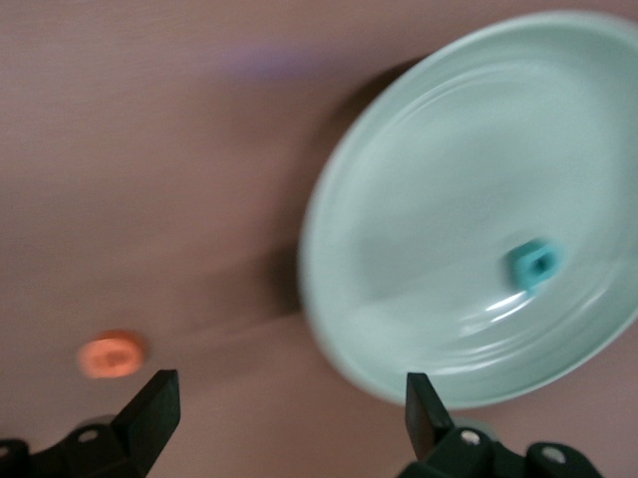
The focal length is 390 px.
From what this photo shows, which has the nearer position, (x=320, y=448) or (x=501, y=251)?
(x=501, y=251)

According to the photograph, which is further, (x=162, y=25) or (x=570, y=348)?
(x=570, y=348)

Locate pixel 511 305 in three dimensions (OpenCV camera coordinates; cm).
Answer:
(11.1, 3.8, 22.4)

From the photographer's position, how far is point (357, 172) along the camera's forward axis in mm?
172

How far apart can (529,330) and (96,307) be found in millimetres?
242

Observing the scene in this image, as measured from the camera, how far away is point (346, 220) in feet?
0.592

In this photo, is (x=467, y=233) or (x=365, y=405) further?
(x=365, y=405)

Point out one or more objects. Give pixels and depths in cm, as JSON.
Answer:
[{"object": "green plate", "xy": [430, 199], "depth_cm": 18.9}]

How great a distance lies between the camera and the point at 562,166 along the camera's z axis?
0.636 ft

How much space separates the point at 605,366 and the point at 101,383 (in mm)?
324

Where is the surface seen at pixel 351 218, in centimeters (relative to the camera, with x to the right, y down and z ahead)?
(1.4, -1.0, 18.2)

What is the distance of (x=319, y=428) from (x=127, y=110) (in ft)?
0.700

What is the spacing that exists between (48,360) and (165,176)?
0.121 meters

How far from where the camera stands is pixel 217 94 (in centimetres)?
16.1

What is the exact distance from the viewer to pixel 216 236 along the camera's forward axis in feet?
0.609

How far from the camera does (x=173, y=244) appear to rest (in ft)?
0.605

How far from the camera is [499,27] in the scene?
141mm

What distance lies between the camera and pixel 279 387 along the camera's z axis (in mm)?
230
